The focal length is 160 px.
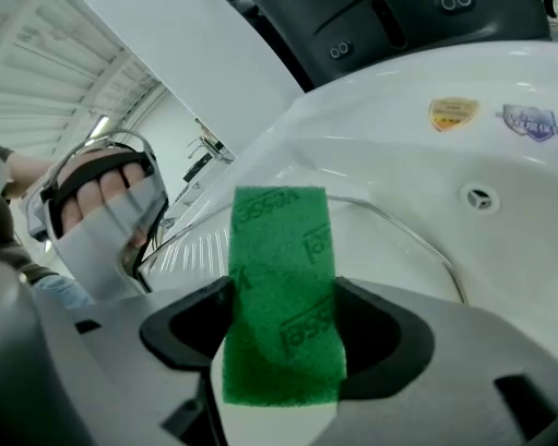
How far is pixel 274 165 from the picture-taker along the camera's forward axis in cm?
28.8

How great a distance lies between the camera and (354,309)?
0.073m

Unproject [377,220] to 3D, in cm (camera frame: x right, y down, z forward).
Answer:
(11.3, 0.0, 17.3)

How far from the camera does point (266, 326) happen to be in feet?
0.286

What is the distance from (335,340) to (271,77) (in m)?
0.457

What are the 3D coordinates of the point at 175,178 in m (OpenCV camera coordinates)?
(-2.012, -0.815, 2.797)

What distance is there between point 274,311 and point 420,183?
0.452ft

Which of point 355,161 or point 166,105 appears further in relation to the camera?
point 166,105

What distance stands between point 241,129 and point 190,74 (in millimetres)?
169

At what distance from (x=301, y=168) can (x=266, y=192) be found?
19.0 cm

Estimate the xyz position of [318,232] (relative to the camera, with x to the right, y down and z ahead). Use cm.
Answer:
(2.3, 0.6, 9.6)

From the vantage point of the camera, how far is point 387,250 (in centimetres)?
16.9

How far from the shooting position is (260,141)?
0.311 meters

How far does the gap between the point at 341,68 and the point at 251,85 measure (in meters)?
0.205

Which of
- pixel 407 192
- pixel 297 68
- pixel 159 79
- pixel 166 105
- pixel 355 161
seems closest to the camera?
pixel 407 192

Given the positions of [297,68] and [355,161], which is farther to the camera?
[297,68]

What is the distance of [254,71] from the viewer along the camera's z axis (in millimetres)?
276

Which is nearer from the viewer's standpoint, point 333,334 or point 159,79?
point 333,334

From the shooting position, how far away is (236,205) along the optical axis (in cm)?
10.2

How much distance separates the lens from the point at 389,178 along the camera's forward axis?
0.425 ft

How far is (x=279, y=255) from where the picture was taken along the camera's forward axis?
0.095 meters

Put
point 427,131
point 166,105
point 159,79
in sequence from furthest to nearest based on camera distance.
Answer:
point 166,105
point 159,79
point 427,131

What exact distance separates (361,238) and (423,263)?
7.4cm
